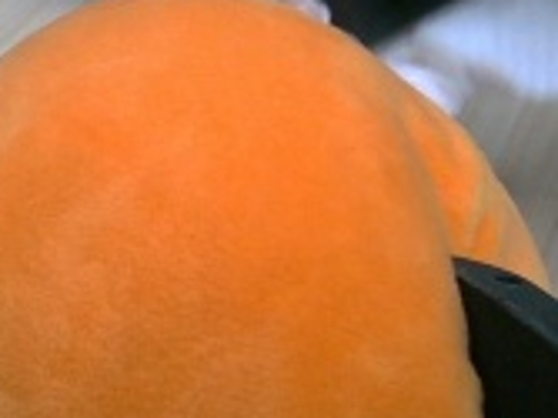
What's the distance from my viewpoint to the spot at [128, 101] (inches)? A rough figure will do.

roughly 3 in

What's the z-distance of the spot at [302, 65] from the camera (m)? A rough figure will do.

roughly 0.09 m

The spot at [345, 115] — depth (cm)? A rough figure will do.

roughly 9 cm

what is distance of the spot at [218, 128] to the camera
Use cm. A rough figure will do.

roughly 8 cm

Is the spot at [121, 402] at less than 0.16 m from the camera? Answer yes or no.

yes

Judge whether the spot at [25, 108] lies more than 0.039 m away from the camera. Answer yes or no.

yes

